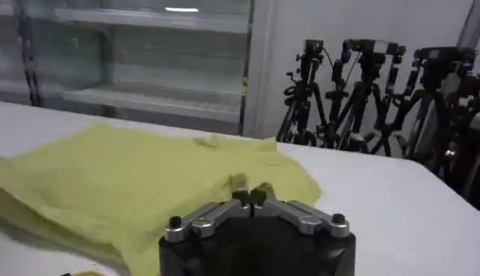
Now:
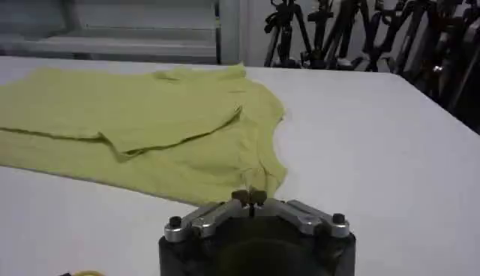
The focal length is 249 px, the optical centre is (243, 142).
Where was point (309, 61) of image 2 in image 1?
[323, 134]
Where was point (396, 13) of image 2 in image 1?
[405, 98]
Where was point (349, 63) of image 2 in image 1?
[362, 138]
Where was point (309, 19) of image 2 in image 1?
[326, 97]
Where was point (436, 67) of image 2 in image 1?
[448, 152]
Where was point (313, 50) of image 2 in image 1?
[328, 124]
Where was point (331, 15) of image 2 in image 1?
[347, 95]
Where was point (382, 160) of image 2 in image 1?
[426, 262]
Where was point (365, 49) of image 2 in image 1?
[377, 126]
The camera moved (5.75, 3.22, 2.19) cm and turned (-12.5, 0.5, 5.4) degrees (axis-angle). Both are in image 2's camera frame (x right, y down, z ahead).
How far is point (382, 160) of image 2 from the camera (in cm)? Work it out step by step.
Same point in image 1: (426, 262)
Lens distortion: small
Corrected for the turn = (426, 262) rotated by (12.5, -0.5, -5.4) degrees = (418, 184)
Parallax in x = 418 - 382 = 36 px
Pixels from centre = 418 - 243 = 175 px
Depth = (focal length * move right - pixels from centre * move ahead) / parallax = (249 * 5.75 - 175 * 2.19) / 36 = (1431.75 - 383.25) / 36 = 1048.5 / 36 = 29.1 cm
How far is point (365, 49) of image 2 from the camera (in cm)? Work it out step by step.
Same point in image 1: (377, 126)
Lens distortion: small
Corrected for the turn = (377, 126) rotated by (12.5, -0.5, -5.4) degrees = (375, 57)
Parallax in x = 375 - 365 = 10 px
Pixels from centre = 375 - 243 = 132 px
Depth = (focal length * move right - pixels from centre * move ahead) / parallax = (249 * 5.75 - 132 * 2.19) / 10 = (1431.75 - 289.08) / 10 = 1142.67 / 10 = 114.3 cm
